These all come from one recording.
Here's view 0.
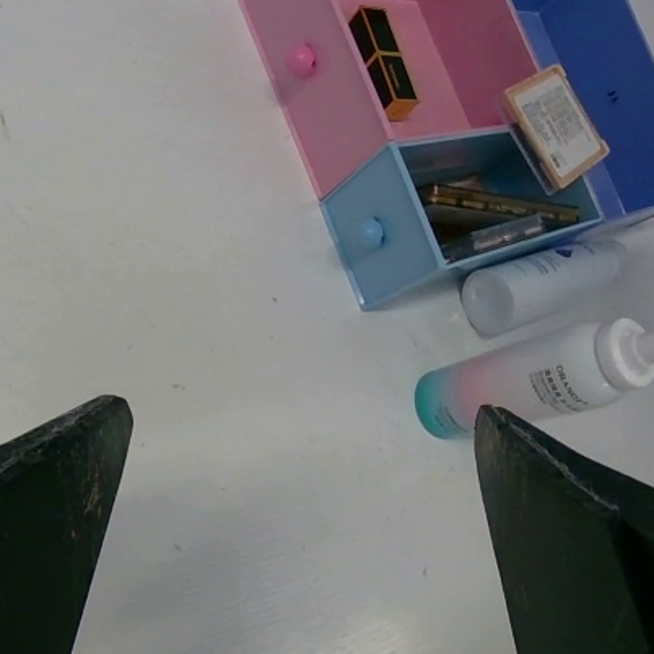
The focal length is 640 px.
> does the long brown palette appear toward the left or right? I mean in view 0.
right
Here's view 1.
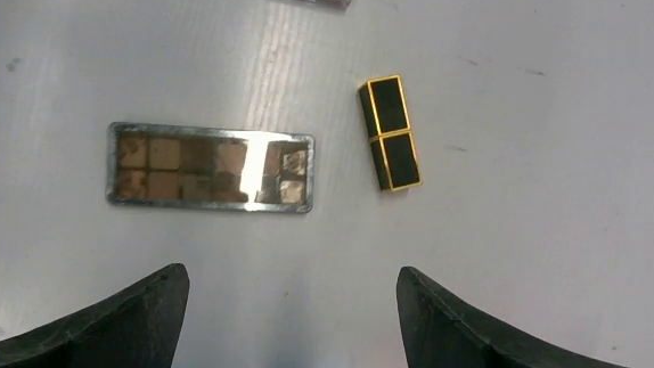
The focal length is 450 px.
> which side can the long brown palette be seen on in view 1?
left
